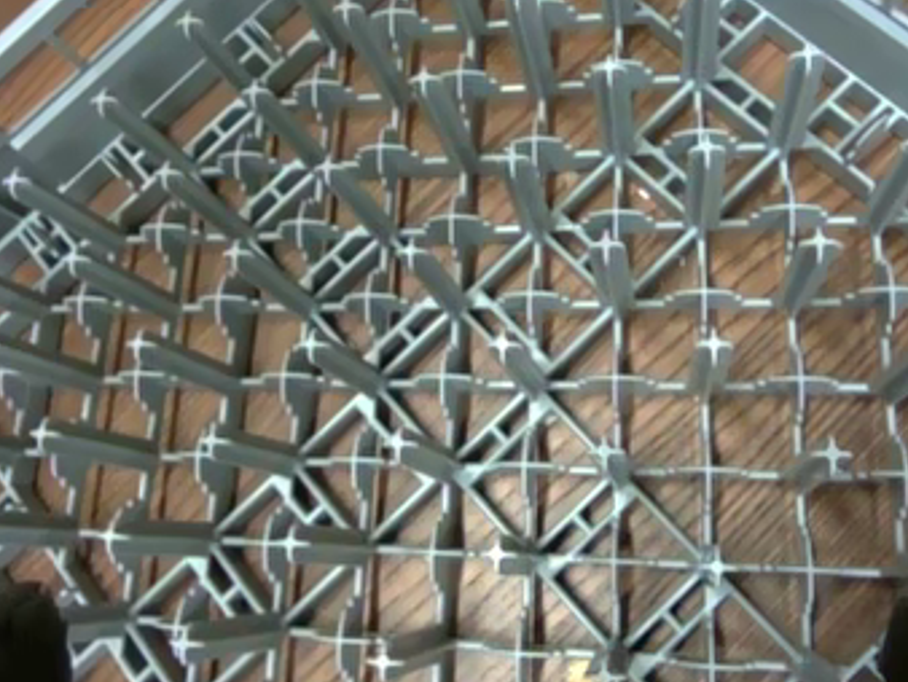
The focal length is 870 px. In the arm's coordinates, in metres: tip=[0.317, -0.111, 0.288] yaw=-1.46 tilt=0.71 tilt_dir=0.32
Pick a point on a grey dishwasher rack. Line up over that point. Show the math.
Grey dishwasher rack: pixel (511, 320)
Where the gripper would land: (601, 575)
Offset right in the picture ≈ -0.037 m
Offset up in the picture ≈ 0.112 m
Picture right, in the arm's axes = (cos(yaw), sin(yaw)) = (cos(-1.46), sin(-1.46)) = (0.111, -0.994)
Picture up, in the arm's axes = (-sin(yaw), cos(yaw)) = (0.994, 0.111)
Move = offset right · picture right + offset up · picture up = -0.037 · (0.111, -0.994) + 0.112 · (0.994, 0.111) = (0.107, 0.049) m
Target = tip + move = (0.317, -0.111) + (0.107, 0.049) = (0.424, -0.062) m
Distance to move = √(0.107² + 0.049²) = 0.118 m
Already lined up (within 0.02 m)? 0.118 ≥ 0.02, so no
